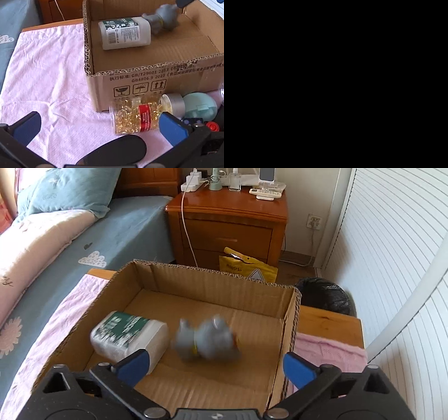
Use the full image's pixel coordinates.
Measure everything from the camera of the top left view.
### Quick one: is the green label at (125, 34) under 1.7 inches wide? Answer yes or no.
no

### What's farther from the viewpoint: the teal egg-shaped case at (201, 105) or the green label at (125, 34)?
the green label

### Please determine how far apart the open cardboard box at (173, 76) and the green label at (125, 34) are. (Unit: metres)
0.113 metres

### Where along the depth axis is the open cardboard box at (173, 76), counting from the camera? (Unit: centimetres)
22.2 centimetres

